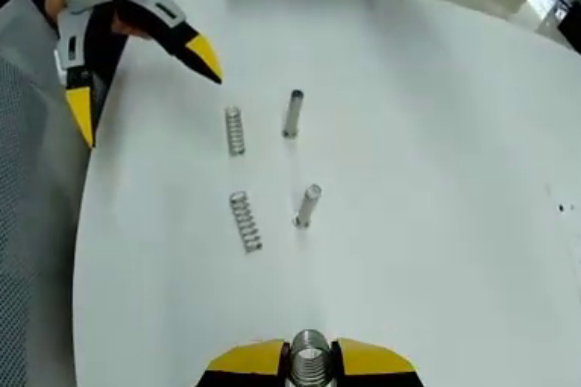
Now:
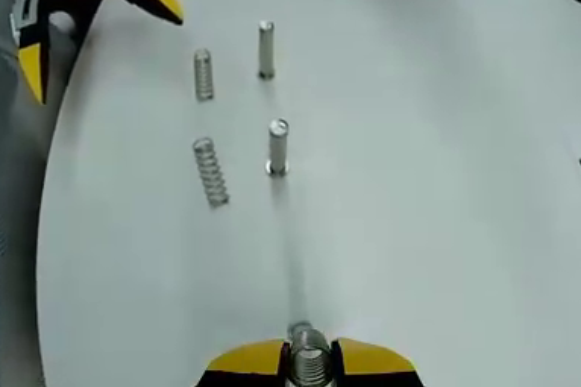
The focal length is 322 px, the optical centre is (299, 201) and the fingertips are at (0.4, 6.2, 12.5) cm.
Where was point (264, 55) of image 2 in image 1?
[291, 117]
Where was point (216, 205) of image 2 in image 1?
[250, 250]
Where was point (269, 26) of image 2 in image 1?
[298, 93]
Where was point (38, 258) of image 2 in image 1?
[74, 286]
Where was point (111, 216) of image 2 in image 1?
[151, 255]
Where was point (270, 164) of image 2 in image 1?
[297, 216]
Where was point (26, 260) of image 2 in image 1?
[61, 287]
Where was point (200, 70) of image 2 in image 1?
[232, 125]
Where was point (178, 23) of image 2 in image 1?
[217, 82]
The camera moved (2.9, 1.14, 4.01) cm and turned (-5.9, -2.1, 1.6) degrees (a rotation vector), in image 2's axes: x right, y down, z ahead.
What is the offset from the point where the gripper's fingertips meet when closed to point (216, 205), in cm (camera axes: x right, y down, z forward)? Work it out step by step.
In image 1: (250, 250)
Lens distortion: small
With the camera's turn undone = (250, 250) rotated by (5.9, 2.1, -1.6) degrees = (263, 217)
Disparity in x = 263 - 216 = 47 px
Pixels from centre = 263 - 299 = -36 px
Depth = (focal length * move right - pixels from centre * move ahead) / disparity = (322 * 2.9 - (-36) * 4.01) / 47 = (933.8 - (-144.36)) / 47 = 1078.16 / 47 = 22.9 cm
Right of the camera ~ -6.1 cm
Down from the camera ~ 0.3 cm
From the fingertips = (right, down, depth) - fingertips = (-6.1, 0.3, 22.9) - (0.4, 6.2, 12.5) = (-6.5, -5.9, 10.4) cm
Between the fingers? no
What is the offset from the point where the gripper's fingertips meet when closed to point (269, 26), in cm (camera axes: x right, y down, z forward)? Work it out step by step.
In image 1: (298, 93)
Lens distortion: too large to triangulate
Depth by eye ~ 21.9 cm
Right of the camera ~ -2.3 cm
Down from the camera ~ -13.3 cm
From the fingertips = (right, down, depth) - fingertips = (-2.3, -13.3, 21.9) - (0.4, 6.2, 12.5) = (-2.7, -19.5, 9.4) cm
Between the fingers? no
